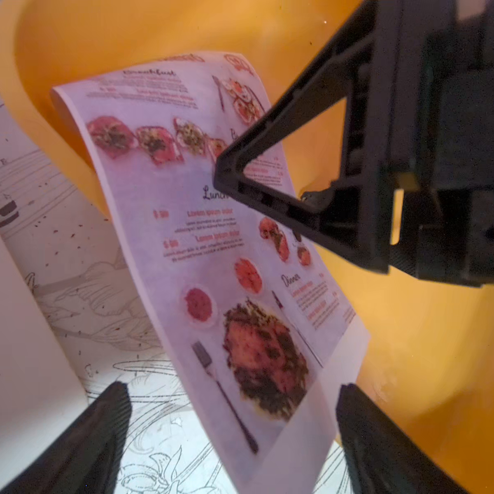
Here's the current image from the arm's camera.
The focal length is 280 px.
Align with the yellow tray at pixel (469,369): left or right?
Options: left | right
right
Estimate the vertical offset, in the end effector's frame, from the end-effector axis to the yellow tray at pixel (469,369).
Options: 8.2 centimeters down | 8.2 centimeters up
8.2 centimeters down
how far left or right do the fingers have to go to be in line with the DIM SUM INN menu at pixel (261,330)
1.0 centimeters to the right.
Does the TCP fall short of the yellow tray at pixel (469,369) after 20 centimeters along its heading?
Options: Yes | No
No
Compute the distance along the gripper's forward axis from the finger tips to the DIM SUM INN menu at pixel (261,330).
2.3 centimeters.
